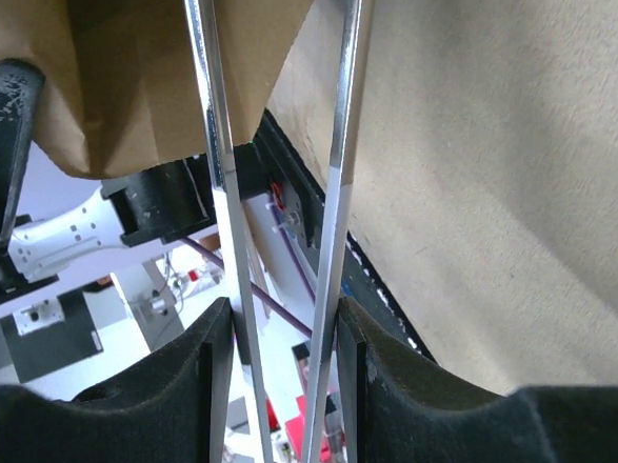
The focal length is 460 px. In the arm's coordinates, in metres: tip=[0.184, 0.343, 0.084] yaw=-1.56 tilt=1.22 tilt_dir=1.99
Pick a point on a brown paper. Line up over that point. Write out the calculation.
Brown paper: at (103, 42)
Going straight down, the gripper lands at: (482, 224)
Error right in the image ≈ -0.136 m
Error up in the image ≈ -0.010 m, after correcting for the viewing angle (in raw pixels, the point is above the landing spot)
Image right, in the arm's axes = (cos(yaw), sin(yaw)) = (cos(-1.56), sin(-1.56)) = (0.011, -1.000)
Image up, in the arm's axes = (-sin(yaw), cos(yaw)) = (1.000, 0.011)
Move = error right · image right + error up · image up = -0.136 · (0.011, -1.000) + (-0.010) · (1.000, 0.011) = (-0.011, 0.136) m
Target = tip + move = (0.184, 0.343) + (-0.011, 0.136) = (0.173, 0.479) m
Distance to move = √((-0.011)² + 0.136²) = 0.136 m
Lined up before moving (within 0.02 m)? 0.136 ≥ 0.02, so no
